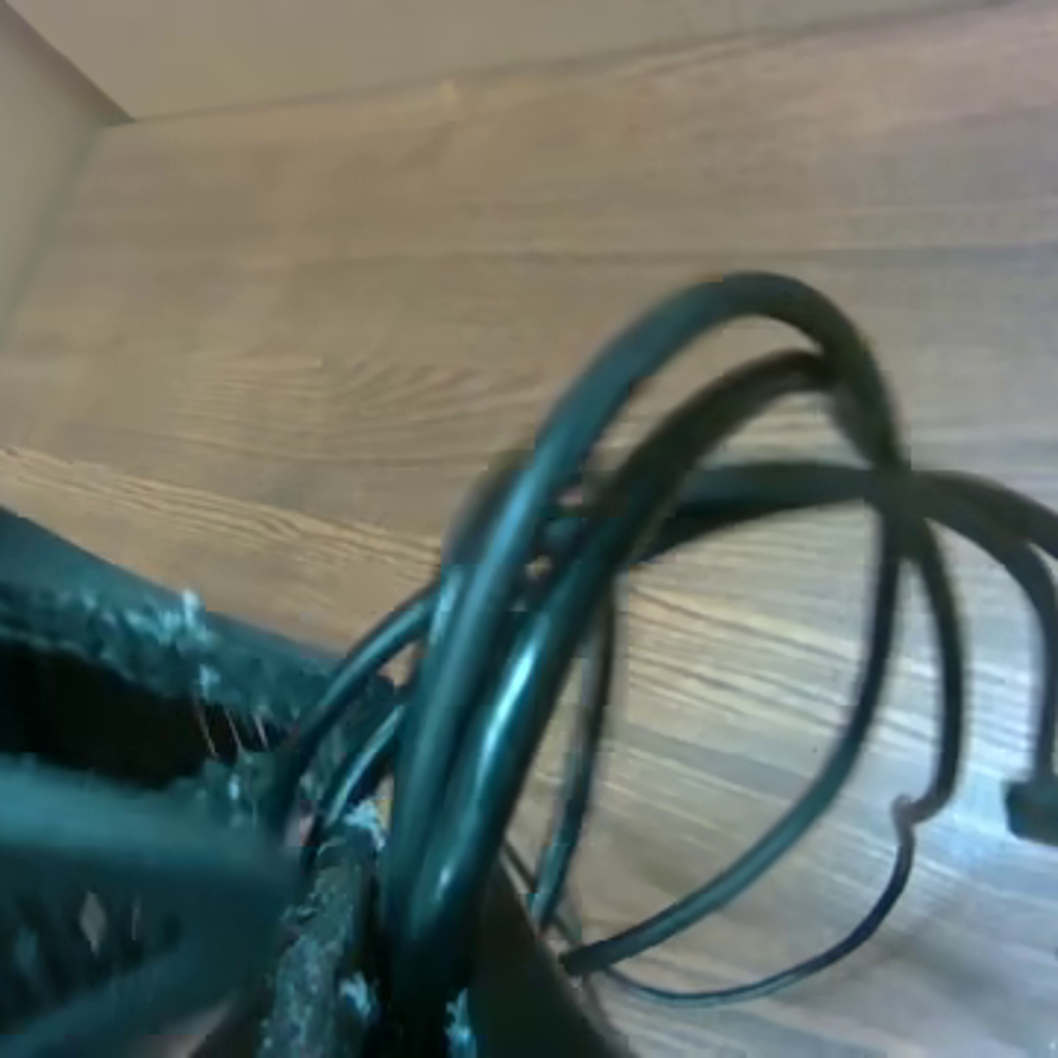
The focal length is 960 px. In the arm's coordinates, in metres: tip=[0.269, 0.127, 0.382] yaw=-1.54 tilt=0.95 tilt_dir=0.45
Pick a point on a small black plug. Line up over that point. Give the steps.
Small black plug: pixel (1044, 809)
Spot straight below the gripper: (892, 924)
Error right in the image ~ 0.066 m
Error up in the image ~ 0.044 m
Image right, in the arm's axes = (cos(yaw), sin(yaw)) = (cos(-1.54), sin(-1.54)) = (0.031, -1.000)
Image up, in the arm's axes = (-sin(yaw), cos(yaw)) = (1.000, 0.031)
Move = error right * image right + error up * image up = 0.066 * (0.031, -1.000) + 0.044 * (1.000, 0.031) = (0.046, -0.065) m
Goal = tip + move = (0.269, 0.127) + (0.046, -0.065) = (0.315, 0.062) m
Length of the move = sqrt(0.046**2 + (-0.065)**2) = 0.080 m
Lined up before the move (within 0.02 m)? 0.080 >= 0.02, so no
